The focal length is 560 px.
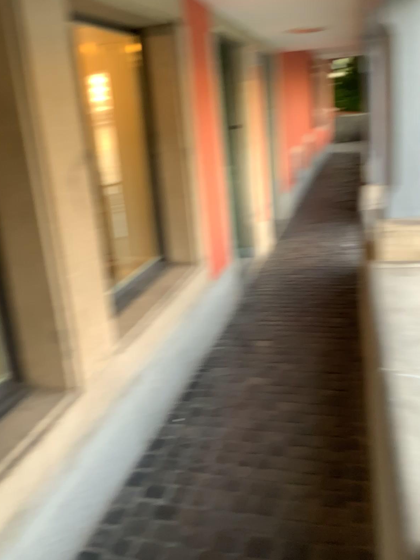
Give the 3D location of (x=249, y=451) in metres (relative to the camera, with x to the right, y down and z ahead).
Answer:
(0.17, 0.73, 2.41)

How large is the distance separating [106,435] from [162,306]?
0.83m

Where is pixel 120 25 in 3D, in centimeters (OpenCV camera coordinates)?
(-43, -123, 266)

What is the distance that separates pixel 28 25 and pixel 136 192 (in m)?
1.81

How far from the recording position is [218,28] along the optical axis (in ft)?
14.6

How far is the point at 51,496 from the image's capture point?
70.9 inches

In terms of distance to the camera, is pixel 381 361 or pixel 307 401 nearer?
pixel 381 361

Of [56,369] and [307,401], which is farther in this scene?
[307,401]

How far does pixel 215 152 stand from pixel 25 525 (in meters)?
2.52

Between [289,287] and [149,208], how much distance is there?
150 cm

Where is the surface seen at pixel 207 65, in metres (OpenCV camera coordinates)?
(-0.01, -1.26, 3.25)

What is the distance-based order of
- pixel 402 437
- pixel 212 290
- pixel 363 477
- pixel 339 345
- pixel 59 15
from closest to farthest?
1. pixel 402 437
2. pixel 59 15
3. pixel 363 477
4. pixel 339 345
5. pixel 212 290

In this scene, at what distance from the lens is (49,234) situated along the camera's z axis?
1845mm

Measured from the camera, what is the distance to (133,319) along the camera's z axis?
260 cm

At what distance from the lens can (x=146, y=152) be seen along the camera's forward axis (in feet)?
11.0

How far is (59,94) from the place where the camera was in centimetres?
184

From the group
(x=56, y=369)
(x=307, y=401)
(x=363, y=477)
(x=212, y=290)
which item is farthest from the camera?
(x=212, y=290)

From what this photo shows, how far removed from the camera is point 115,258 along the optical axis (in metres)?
3.49

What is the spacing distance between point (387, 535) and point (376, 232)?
162cm

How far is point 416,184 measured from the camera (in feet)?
7.73

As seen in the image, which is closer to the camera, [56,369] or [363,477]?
[56,369]

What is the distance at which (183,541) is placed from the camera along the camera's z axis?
195 cm

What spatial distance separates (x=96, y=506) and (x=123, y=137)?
2161 mm
